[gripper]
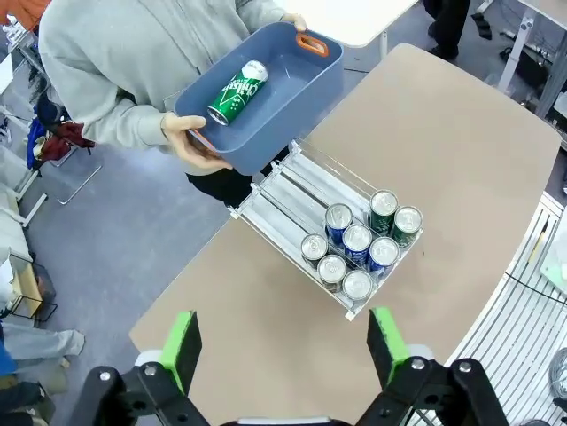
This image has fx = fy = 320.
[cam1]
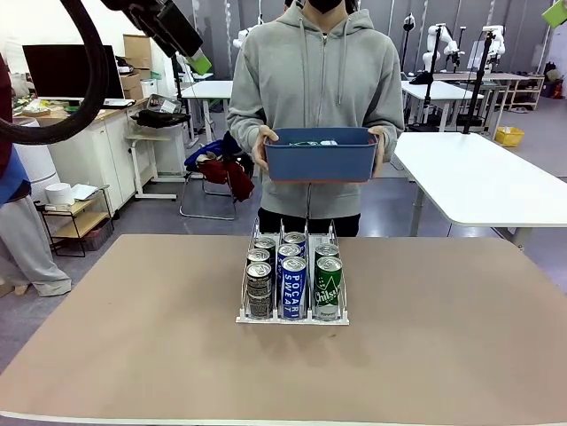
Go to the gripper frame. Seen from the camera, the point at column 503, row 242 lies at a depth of 61.3 cm.
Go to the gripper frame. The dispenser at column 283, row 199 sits 76.1 cm from the camera.
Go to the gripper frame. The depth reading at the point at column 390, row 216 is 56.0 cm.
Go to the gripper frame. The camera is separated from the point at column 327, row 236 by 69.7 cm.
